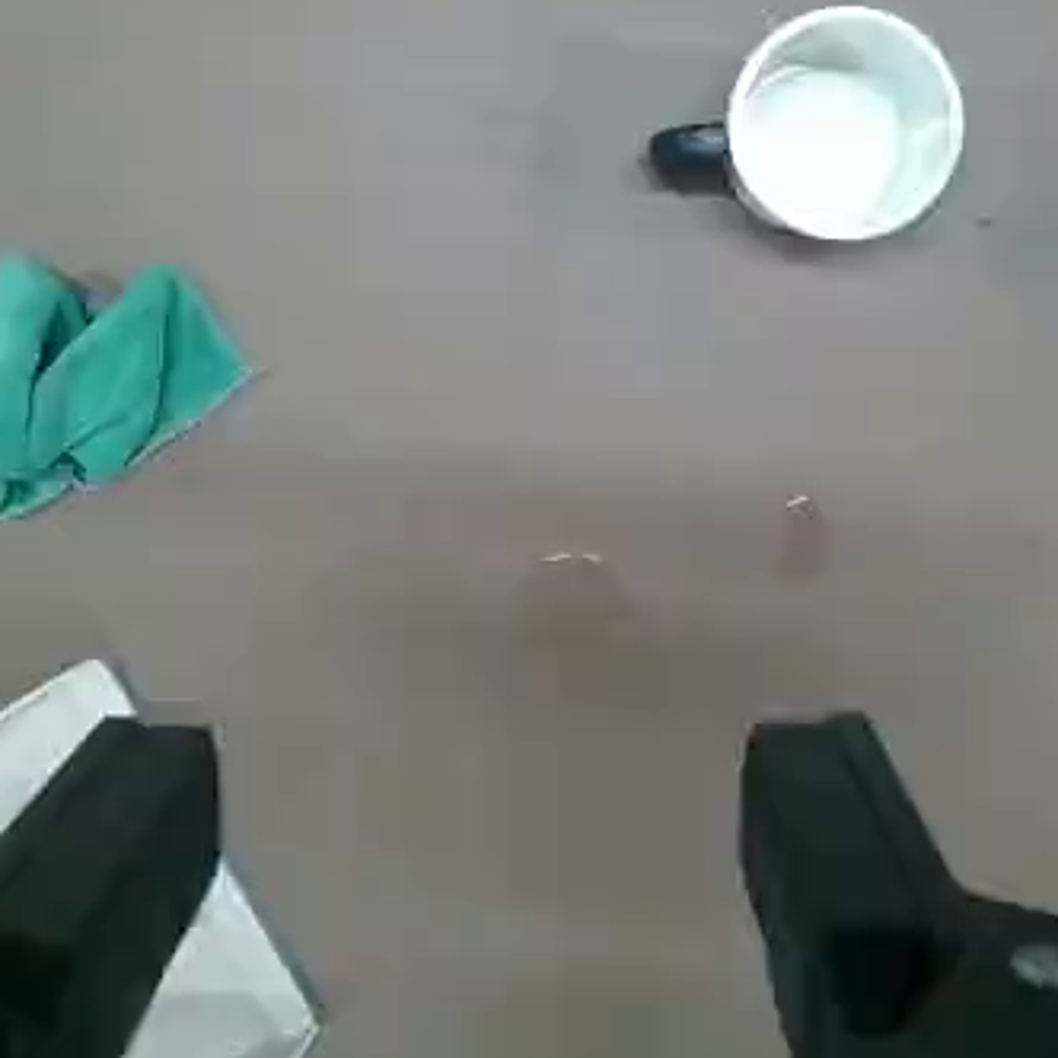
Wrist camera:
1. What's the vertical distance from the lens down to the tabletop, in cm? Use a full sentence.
The lens's height over the tabletop is 59.4cm.
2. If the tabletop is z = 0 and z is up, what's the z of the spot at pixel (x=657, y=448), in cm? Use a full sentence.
Measured up from the tabletop, the spot at pixel (x=657, y=448) is at 0.0cm.
